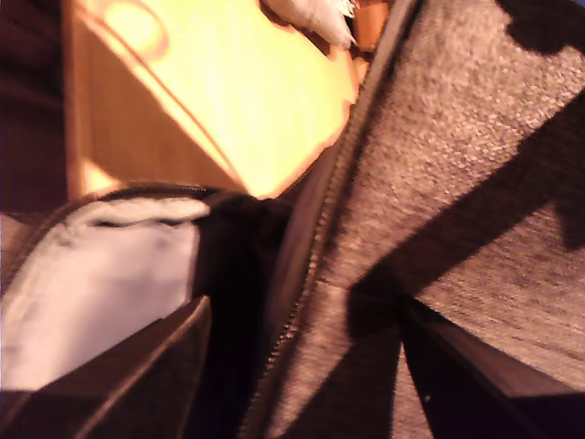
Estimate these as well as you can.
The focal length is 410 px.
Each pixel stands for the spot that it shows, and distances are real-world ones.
the spot at 88,175 ↔ the spot at 155,373 distance ... 17.7 centimeters
depth to the spot at 496,375 ... 8.4 centimeters
distance the spot at 496,375 to the spot at 126,72 ... 27.6 centimeters
the spot at 181,401 camera range ... 10.7 centimeters
line length the spot at 112,167 to the spot at 232,122 ... 12.9 centimeters
the spot at 112,167 range from camera ... 24.9 centimeters
nearer item, the spot at 232,122 vs the spot at 155,373 ... the spot at 155,373
range to the spot at 88,175 ... 23.4 centimeters
